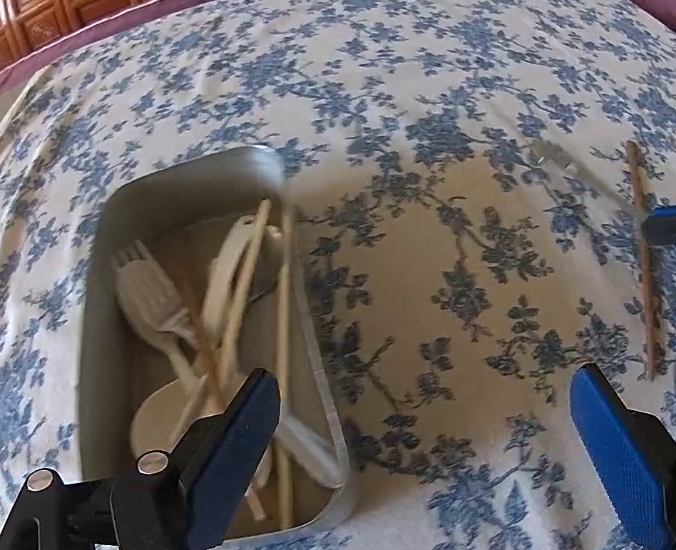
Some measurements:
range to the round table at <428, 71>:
14.6 inches
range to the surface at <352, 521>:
7.2 inches
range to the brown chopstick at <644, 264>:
8.9 inches
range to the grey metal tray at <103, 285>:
9.1 inches
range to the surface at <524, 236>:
10.0 inches
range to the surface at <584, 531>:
6.2 inches
